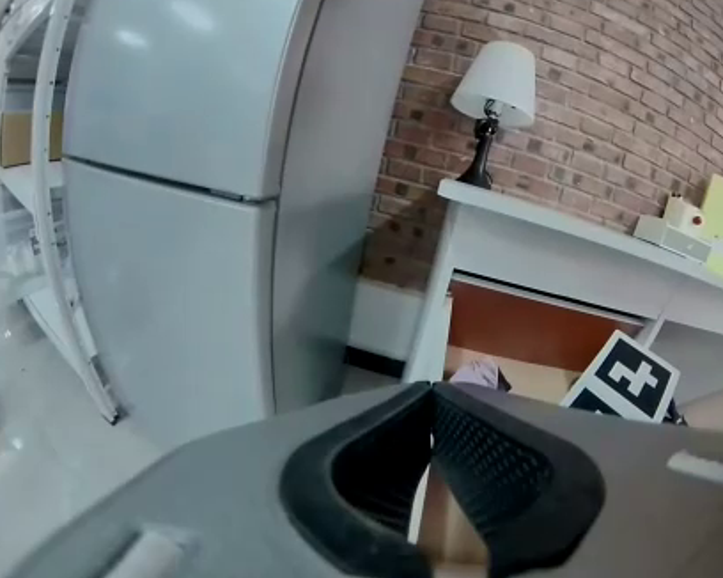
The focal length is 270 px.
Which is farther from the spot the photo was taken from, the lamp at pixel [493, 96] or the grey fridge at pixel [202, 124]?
lamp
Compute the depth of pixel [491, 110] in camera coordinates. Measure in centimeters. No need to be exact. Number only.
49
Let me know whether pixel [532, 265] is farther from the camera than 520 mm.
no
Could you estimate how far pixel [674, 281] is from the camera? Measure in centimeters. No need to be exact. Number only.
19
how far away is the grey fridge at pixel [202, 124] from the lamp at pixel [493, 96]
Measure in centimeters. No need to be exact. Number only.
53
